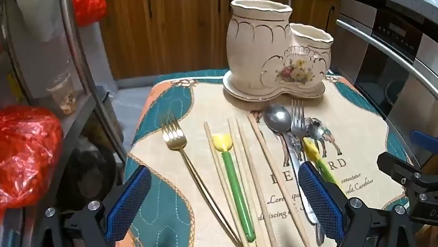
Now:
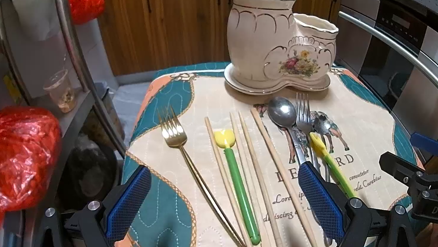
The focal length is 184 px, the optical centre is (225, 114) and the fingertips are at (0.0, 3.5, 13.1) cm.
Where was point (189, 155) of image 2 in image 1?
[189, 157]
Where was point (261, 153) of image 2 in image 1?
[256, 156]
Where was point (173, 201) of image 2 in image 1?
[173, 201]
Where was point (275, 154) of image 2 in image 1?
[270, 157]
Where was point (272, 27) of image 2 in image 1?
[269, 37]
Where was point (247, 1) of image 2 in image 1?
[246, 12]
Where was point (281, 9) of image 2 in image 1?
[278, 20]
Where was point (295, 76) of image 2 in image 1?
[291, 84]
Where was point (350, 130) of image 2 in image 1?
[343, 136]
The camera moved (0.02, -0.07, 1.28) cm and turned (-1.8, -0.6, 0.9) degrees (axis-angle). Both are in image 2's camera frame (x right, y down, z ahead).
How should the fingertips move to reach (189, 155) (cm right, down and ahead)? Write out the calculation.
Match in image 1: (189, 157)
Lens distortion: small
Corrected for the turn = (189, 157) rotated by (1.8, 0.6, -0.9) degrees = (192, 151)
Disparity in y = 151 − 155 = -4 px, too small to triangulate
Estimated depth ≈ 20.1 cm
Right of the camera ≈ -4.1 cm
Down from the camera ≈ 4.6 cm
Offset = (right, down, depth) − fingertips = (-4.1, 4.6, 20.1) − (0.0, 3.5, 13.1) = (-4.1, 1.1, 7.0) cm
Between the fingers? no
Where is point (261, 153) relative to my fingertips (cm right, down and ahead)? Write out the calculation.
Match in image 1: (256, 156)
Lens distortion: small
Corrected for the turn = (256, 156) rotated by (1.8, 0.6, -0.9) degrees = (258, 150)
Disparity in x = 258 − 261 = -3 px, too small to triangulate
Estimated depth ≈ 20.5 cm
Right of the camera = (x − centre x) × depth ÷ focal length = (261 − 225) × 20.5 ÷ 184 = 4.0 cm
Down from the camera = (y − centre y) × depth ÷ focal length = (153 − 114) × 20.5 ÷ 184 = 4.3 cm
Offset = (right, down, depth) − fingertips = (4.0, 4.3, 20.5) − (0.0, 3.5, 13.1) = (4.0, 0.8, 7.4) cm
Between the fingers? no
